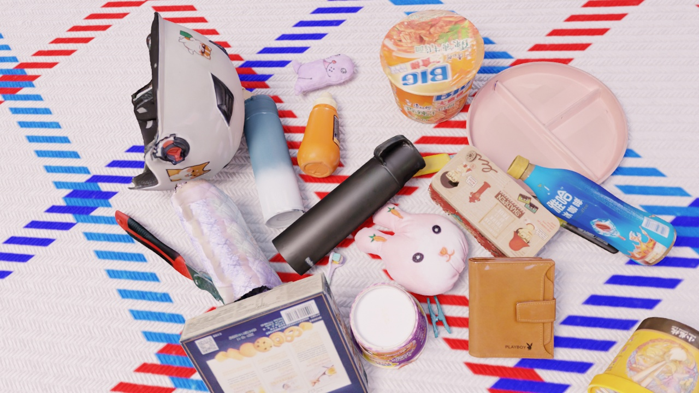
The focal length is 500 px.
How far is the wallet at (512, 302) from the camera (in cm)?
64.2
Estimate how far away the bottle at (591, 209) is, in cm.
66.7
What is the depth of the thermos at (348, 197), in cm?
72.0
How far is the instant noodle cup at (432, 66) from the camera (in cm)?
77.4
